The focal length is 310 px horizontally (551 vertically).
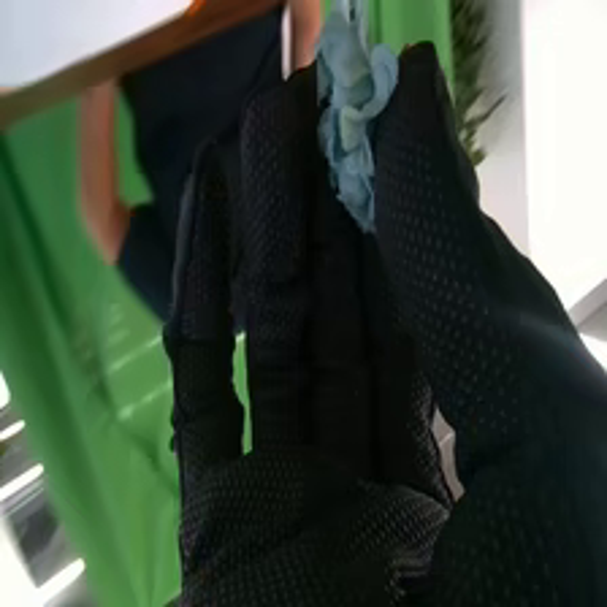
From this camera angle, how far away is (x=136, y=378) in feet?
3.873

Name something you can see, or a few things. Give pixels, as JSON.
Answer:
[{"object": "pale blue flower", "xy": [350, 115]}]

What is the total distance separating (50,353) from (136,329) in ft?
0.912

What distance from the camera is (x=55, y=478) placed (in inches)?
44.44

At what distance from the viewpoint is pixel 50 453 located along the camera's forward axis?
3.644 ft

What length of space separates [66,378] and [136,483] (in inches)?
13.63

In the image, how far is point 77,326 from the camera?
108.8 centimetres

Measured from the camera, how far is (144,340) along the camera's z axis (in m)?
1.167

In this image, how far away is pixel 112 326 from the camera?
112.5 cm

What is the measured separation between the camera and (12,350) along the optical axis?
1.018 m

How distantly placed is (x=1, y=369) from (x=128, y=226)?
797 mm

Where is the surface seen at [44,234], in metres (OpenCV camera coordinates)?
(-0.874, -0.126, 1.013)

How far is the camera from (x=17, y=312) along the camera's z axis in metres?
1.011

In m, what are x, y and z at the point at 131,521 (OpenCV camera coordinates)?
(-0.719, 0.510, 1.247)

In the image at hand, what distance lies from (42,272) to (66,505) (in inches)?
20.11
